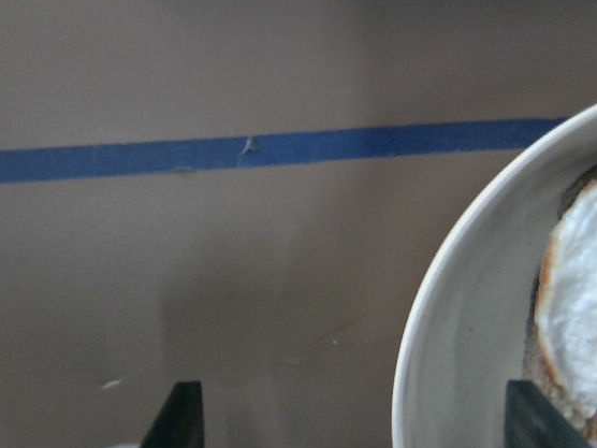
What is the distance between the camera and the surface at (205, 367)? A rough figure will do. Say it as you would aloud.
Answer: One hundred sixty-eight millimetres.
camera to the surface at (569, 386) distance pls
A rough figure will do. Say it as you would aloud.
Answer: One hundred fifty-six millimetres.
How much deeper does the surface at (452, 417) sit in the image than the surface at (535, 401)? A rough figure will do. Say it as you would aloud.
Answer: Forty millimetres.
